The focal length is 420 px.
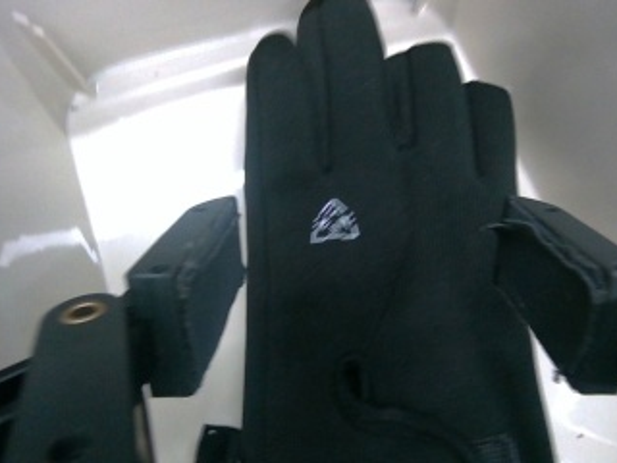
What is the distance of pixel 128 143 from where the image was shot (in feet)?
0.567

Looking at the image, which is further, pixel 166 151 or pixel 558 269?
pixel 166 151

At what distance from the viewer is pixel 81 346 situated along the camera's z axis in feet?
0.212

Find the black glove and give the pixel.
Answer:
(380,280)

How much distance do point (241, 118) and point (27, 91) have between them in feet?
0.261

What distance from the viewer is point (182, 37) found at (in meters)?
0.182

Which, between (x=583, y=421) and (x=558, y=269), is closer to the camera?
(x=558, y=269)

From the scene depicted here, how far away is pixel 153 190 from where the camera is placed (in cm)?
16.8

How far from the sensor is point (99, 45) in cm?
17.4

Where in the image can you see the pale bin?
(608, 116)

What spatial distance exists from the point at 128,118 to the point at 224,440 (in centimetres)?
12.9

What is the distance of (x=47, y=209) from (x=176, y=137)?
0.175ft

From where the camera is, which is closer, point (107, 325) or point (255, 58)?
point (107, 325)

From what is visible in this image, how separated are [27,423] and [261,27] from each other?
0.176 metres

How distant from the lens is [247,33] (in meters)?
0.188

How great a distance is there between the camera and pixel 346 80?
0.161 meters

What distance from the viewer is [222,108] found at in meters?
0.179

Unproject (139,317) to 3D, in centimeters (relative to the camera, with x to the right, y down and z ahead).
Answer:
(-2.9, 1.5, 7.3)

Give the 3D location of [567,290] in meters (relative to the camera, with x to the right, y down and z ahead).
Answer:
(0.048, 0.011, 0.074)
